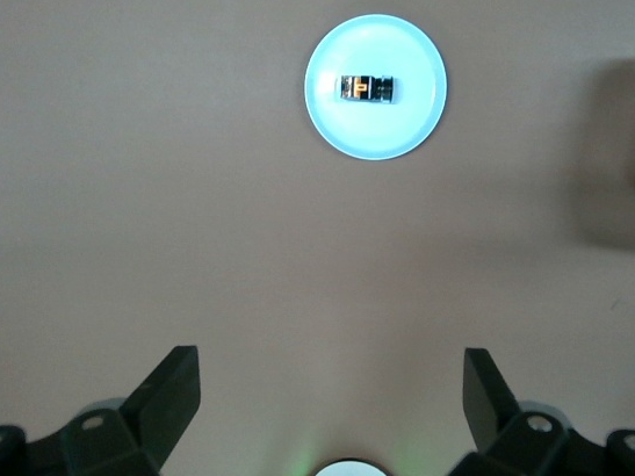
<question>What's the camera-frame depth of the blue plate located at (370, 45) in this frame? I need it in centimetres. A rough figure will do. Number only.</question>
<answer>59</answer>
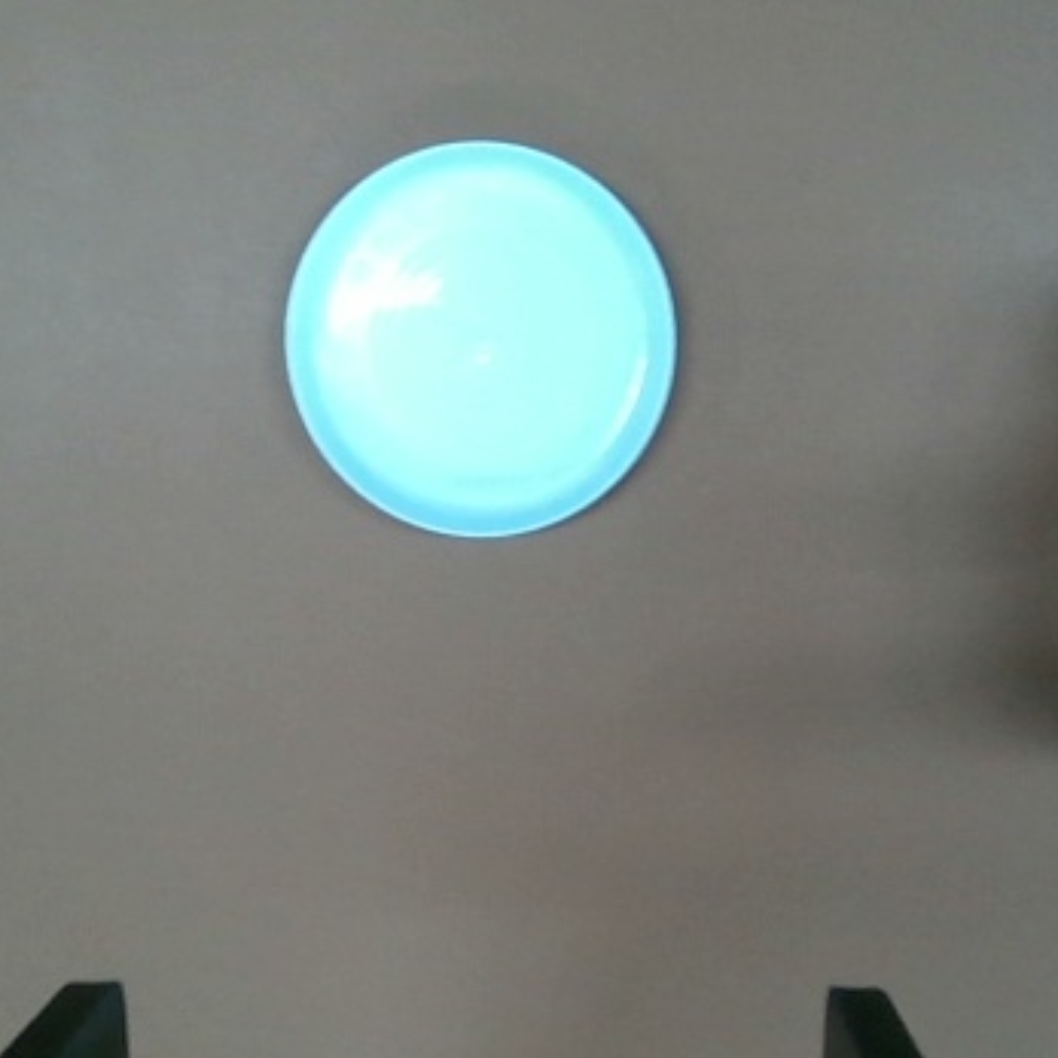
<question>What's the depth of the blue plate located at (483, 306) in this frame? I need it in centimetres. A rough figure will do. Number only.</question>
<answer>57</answer>
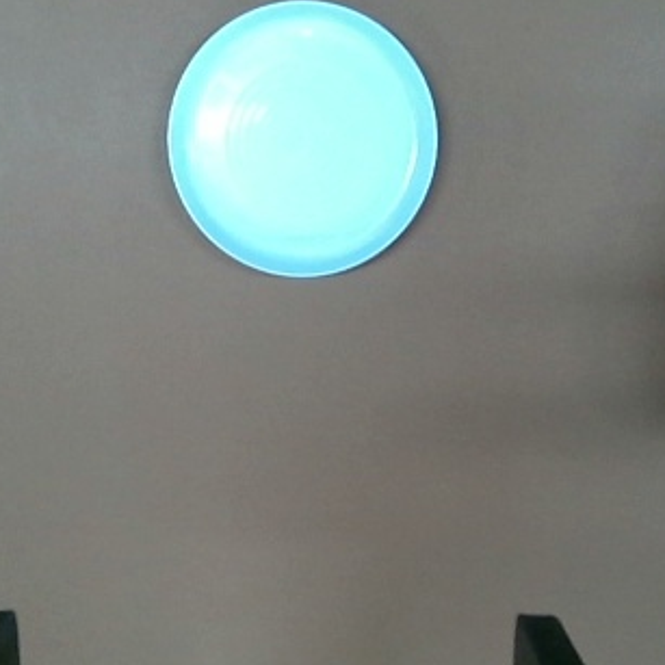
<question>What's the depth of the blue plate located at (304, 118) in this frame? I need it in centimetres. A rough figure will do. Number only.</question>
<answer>58</answer>
